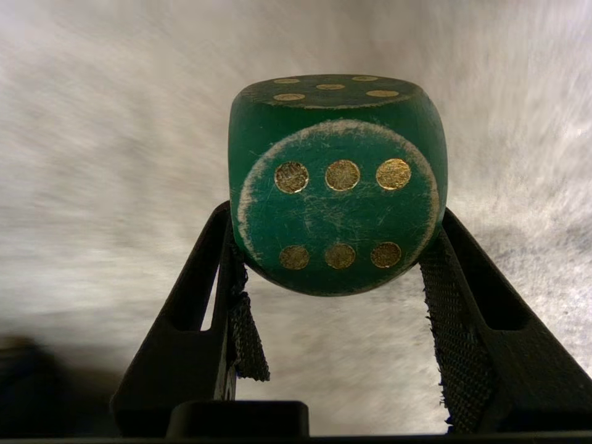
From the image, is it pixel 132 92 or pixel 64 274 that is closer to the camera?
pixel 132 92

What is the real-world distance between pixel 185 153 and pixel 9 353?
35.0 centimetres

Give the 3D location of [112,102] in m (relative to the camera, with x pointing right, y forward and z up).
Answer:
(-0.118, 0.257, 0.077)

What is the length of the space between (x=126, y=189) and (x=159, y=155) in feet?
0.14

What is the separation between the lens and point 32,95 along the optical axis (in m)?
0.26

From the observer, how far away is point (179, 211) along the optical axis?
0.991 ft

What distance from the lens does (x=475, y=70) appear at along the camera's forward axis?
223mm

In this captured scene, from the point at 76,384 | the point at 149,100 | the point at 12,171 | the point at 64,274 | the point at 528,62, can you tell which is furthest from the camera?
the point at 76,384

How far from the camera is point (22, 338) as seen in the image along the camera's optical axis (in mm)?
419

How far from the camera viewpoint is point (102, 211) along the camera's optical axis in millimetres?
310

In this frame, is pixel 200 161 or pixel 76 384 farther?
pixel 76 384

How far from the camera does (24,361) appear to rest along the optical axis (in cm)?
43.9

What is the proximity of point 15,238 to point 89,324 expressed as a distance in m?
0.11

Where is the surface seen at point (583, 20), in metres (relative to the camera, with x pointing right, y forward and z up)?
(0.147, 0.204, 0.103)

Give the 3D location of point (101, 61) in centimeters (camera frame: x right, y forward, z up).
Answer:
(-11.8, 24.2, 9.8)

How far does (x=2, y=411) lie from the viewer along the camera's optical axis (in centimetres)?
39.2

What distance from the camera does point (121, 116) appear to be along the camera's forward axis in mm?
262

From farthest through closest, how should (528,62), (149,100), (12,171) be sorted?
(12,171) > (149,100) > (528,62)

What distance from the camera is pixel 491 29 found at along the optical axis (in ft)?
0.69

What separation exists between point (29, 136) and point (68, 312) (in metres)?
0.18

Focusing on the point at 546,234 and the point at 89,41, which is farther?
the point at 546,234

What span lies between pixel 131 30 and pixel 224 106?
67mm

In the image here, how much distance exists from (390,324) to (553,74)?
22.1 cm
